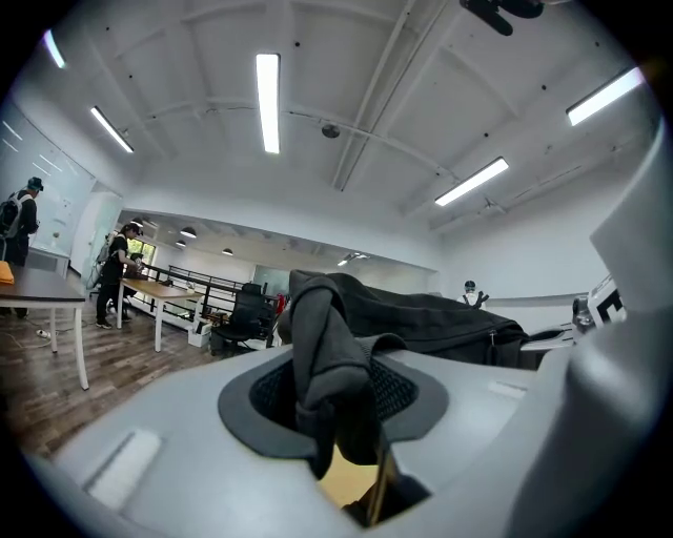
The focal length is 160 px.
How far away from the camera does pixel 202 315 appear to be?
7.782 feet

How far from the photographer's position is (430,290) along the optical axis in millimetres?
3797

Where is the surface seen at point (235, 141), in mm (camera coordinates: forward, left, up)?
(2357, 1942, 2498)

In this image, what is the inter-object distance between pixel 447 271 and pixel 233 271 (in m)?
6.811

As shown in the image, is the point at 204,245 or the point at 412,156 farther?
the point at 204,245

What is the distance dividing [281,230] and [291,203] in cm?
62.9

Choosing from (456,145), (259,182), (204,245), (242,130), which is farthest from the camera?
(204,245)

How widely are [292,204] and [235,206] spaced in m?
1.167

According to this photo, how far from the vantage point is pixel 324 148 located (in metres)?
2.482

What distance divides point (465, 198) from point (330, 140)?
2.916 metres

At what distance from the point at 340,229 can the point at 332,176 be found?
4.036 ft

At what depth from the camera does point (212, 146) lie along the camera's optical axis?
243.6 centimetres

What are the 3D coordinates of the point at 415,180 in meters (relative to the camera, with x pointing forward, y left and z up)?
(2.700, -1.637, 1.716)

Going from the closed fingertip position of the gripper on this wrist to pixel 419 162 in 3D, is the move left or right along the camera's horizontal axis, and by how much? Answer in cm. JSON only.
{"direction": "right", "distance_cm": 149.4}

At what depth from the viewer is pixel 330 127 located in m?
1.370

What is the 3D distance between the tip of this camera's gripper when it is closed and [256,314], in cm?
263.7

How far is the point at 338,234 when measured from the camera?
3158 millimetres

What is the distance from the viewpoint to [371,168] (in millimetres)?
2715

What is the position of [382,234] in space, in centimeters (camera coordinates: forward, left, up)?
(341.3, -109.8, 71.6)

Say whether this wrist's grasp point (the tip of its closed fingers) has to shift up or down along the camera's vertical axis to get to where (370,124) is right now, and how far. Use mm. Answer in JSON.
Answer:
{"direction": "up", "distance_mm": 2048}

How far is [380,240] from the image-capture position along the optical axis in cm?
337.7

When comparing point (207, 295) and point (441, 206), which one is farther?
point (441, 206)

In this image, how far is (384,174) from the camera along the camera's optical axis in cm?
280.1

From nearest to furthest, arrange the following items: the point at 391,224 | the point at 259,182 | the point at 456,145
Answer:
the point at 456,145 → the point at 259,182 → the point at 391,224

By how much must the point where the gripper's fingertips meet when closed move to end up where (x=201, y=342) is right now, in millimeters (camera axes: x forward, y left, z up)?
(1826, 2079, -1136)

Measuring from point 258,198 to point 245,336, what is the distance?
256.2cm

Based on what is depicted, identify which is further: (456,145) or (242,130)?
(242,130)
